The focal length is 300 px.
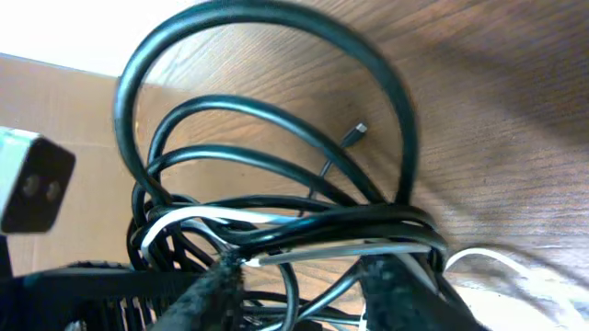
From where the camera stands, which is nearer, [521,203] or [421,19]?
[521,203]

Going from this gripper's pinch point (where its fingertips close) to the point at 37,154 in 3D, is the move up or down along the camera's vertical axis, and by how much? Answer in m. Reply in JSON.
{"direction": "up", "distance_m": 0.039}

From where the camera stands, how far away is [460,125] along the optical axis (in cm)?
19.6

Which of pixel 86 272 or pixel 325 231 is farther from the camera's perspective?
pixel 86 272

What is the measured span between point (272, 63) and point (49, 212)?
0.286 meters

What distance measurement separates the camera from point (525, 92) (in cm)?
17.0

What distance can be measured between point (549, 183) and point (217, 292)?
0.179 m

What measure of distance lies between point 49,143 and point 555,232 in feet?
0.835

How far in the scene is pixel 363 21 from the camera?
26.4cm

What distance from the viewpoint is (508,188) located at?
0.568 feet

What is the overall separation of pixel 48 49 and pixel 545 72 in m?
0.981

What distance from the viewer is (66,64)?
31.71 inches

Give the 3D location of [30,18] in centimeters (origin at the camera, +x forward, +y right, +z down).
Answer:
(64.5, -56.8, -31.7)

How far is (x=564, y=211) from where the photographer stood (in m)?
0.154

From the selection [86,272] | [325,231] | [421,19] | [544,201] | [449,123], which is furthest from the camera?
[421,19]

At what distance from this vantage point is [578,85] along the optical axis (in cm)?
15.3

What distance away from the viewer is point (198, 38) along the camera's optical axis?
568 mm

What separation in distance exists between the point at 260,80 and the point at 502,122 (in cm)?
27.9

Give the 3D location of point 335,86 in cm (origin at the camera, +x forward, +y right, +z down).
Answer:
(28.5, 4.2, -7.4)

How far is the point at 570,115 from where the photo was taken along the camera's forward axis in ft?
0.507

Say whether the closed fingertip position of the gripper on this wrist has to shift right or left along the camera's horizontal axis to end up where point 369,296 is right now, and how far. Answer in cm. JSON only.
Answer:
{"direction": "right", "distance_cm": 1.9}

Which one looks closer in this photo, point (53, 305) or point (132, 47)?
point (53, 305)

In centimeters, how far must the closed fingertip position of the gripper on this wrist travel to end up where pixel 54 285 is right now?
9.0

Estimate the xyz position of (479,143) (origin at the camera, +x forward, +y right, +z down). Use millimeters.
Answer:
(187, 118, -13)

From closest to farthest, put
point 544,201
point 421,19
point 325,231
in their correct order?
point 325,231 → point 544,201 → point 421,19

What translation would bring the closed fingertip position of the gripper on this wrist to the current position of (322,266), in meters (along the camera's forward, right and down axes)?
(0.186, 0.029, 0.061)

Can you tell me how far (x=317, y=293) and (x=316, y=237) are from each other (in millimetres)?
216
